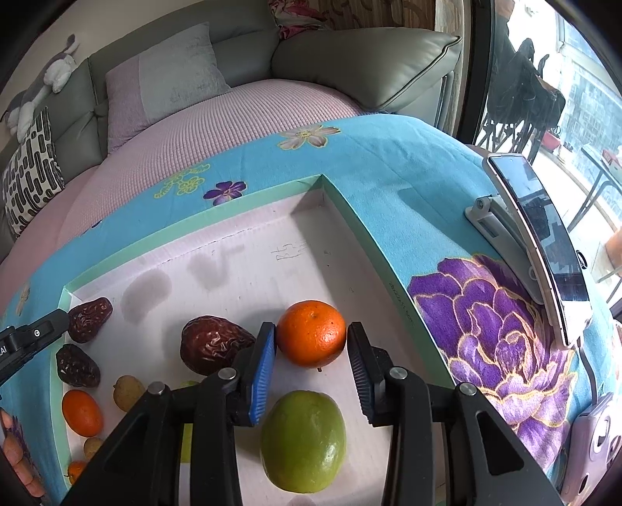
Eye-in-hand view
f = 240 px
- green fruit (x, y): column 303, row 440
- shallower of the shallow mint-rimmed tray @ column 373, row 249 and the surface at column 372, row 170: The shallow mint-rimmed tray @ column 373, row 249.
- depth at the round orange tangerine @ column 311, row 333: 10.9 cm.
